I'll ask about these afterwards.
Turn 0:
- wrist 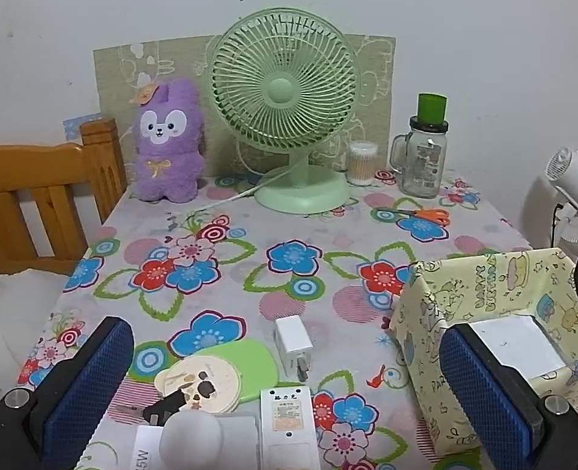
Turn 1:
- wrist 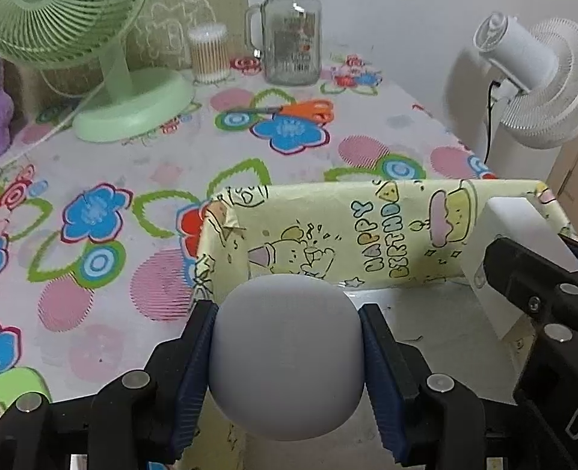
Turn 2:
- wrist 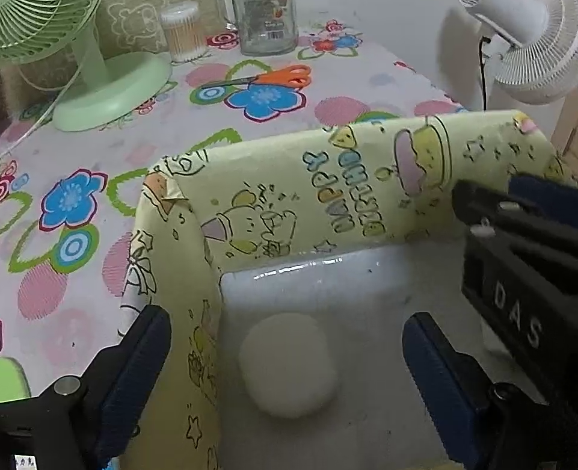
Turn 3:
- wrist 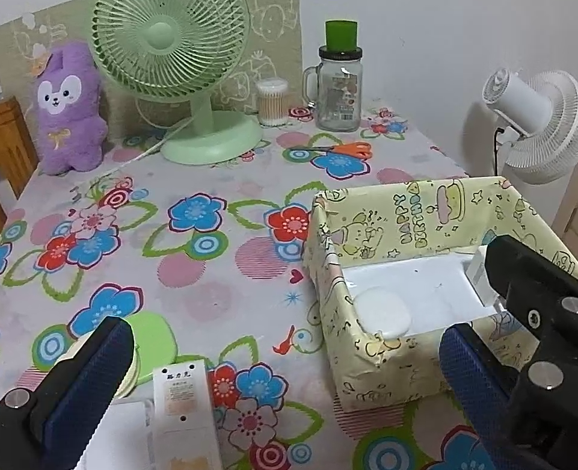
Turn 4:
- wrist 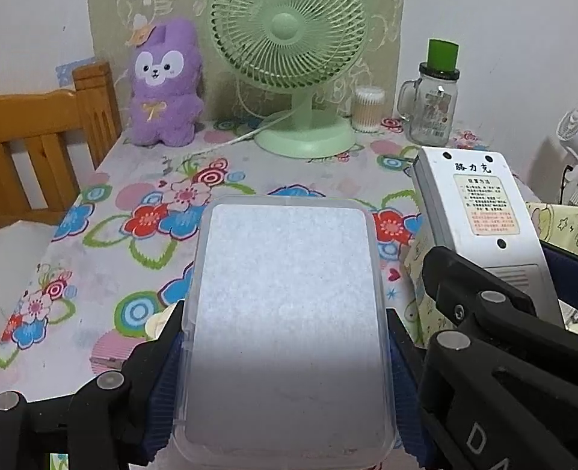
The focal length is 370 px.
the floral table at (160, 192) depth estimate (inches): 19.3
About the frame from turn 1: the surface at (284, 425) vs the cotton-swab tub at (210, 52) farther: cotton-swab tub at (210, 52)
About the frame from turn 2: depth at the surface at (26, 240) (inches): 10.9
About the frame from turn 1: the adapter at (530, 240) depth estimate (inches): 4.6
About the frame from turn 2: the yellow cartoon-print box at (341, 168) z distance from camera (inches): 6.7
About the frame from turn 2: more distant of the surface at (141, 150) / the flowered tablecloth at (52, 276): surface at (141, 150)
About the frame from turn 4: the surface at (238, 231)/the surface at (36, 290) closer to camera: surface at (238, 231)
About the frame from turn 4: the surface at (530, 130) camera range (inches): 30.0
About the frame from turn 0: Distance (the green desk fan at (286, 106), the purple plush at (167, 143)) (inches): 9.6
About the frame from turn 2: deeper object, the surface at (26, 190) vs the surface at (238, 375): surface at (26, 190)
